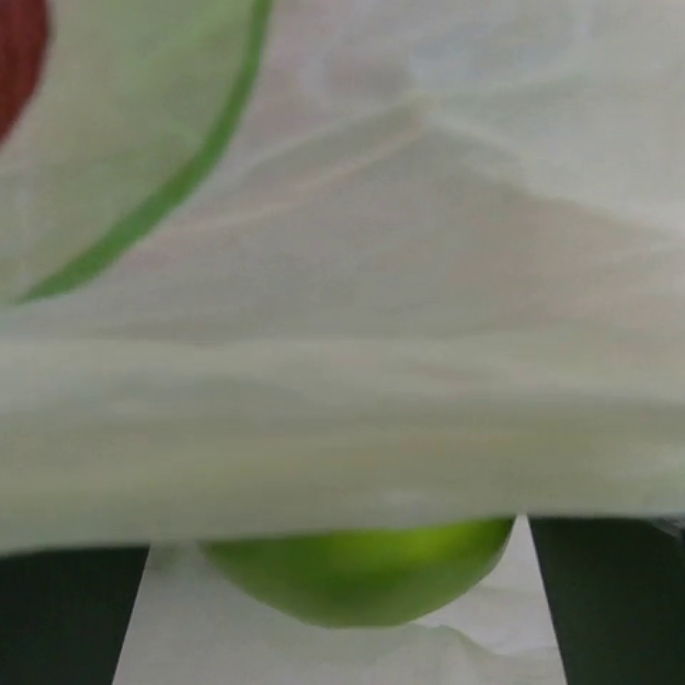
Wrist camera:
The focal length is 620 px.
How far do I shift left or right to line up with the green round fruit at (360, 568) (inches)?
right 0.2 inches

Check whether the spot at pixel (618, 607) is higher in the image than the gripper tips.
no

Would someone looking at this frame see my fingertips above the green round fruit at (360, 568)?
yes

